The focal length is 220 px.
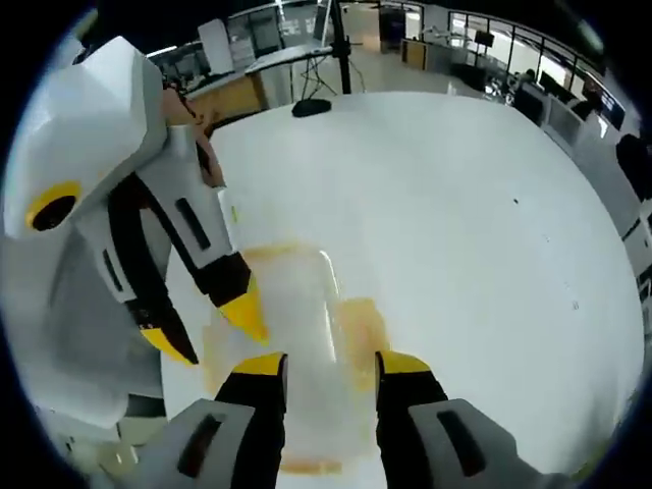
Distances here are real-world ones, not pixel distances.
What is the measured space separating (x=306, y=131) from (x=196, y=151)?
1.311ft

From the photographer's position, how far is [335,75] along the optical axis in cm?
153.7

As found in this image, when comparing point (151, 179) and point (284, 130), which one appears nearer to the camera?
point (151, 179)

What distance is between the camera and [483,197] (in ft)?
0.911

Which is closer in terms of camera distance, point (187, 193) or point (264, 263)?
point (187, 193)

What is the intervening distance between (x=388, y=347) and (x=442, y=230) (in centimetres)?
16.4

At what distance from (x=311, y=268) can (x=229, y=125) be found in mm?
544

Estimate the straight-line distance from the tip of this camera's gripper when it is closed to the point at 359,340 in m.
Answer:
0.084

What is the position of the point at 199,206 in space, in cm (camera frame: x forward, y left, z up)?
(8.3, 5.8, 2.0)

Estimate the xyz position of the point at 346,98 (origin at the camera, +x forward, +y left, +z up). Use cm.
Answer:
(50.7, -5.2, 44.1)

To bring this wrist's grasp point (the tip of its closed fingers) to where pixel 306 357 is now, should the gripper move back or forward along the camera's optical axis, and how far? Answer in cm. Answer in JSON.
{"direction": "forward", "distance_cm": 7.1}

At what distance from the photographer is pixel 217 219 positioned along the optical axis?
0.089 m

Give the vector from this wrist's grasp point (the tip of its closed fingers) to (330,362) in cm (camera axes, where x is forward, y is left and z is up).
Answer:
(6.6, 1.0, -5.5)

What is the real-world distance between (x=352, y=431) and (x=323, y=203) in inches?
11.13

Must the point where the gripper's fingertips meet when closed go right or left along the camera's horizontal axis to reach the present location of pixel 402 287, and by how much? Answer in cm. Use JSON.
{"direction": "right", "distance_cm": 7.0}

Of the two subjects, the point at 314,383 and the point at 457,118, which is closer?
the point at 314,383

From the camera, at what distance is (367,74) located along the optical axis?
7.995ft

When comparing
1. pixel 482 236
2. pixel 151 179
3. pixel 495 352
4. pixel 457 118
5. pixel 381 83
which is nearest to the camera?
pixel 151 179

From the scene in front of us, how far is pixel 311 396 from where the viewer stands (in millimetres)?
177

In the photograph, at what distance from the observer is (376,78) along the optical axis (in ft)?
8.239

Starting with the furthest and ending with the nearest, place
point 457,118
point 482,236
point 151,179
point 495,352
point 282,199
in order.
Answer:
point 457,118, point 282,199, point 482,236, point 495,352, point 151,179

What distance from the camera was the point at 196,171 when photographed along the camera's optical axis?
0.077 meters

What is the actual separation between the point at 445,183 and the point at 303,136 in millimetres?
296

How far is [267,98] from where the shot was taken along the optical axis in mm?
1577

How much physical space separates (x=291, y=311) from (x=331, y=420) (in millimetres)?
125

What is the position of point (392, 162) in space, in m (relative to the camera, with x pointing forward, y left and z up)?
(0.331, -0.108, 0.149)

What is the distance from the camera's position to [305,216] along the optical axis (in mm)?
289
